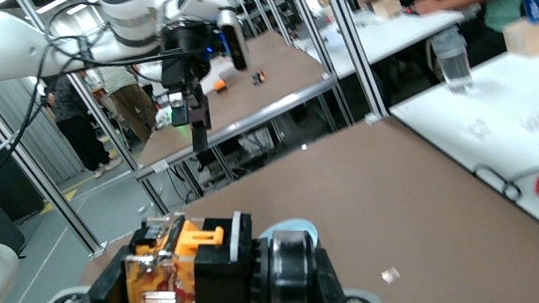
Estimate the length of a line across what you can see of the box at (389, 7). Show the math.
True span: about 21.3 cm
Edge pixels: (372, 7), (402, 7)
Span in the image = 402 - 372 = 30 px
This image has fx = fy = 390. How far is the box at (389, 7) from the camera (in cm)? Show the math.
Distance = focal length * true span / span in the image = 390 * 21.3 / 30 = 276.9 cm
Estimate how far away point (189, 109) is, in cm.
58.8
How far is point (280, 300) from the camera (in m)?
0.131
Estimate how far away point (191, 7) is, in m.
0.550
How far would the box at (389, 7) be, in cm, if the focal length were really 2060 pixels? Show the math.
Distance = focal length * true span / span in the image = 2060 * 21.3 / 30 = 1462.6 cm
